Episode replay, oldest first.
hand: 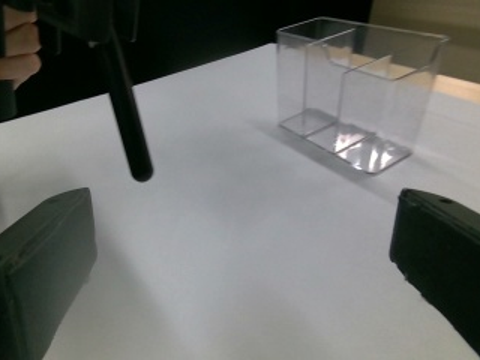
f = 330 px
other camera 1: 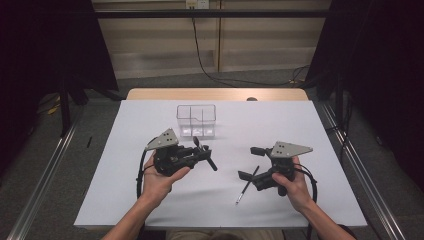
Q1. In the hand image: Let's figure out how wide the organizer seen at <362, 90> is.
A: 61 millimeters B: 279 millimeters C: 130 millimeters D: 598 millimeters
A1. C

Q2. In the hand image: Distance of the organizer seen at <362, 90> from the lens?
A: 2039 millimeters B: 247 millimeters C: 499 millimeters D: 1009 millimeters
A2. B

